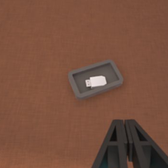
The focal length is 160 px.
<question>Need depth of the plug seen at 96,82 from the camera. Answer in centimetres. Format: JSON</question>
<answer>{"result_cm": 30.2}</answer>
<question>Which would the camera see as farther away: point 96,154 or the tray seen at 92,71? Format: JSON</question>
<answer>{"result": "tray seen at 92,71"}</answer>
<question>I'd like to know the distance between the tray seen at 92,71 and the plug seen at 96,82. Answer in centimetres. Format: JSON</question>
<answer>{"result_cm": 3.2}</answer>
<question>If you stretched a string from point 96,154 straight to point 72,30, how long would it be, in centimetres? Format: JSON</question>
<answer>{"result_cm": 27.4}</answer>
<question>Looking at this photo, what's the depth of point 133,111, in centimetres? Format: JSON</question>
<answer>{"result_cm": 28.9}</answer>
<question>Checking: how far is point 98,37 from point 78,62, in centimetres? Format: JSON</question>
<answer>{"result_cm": 8.5}</answer>
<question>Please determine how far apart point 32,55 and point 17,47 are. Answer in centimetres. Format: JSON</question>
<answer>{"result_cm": 3.7}</answer>
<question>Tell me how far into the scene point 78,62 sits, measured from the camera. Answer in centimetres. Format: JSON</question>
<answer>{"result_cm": 33.9}</answer>
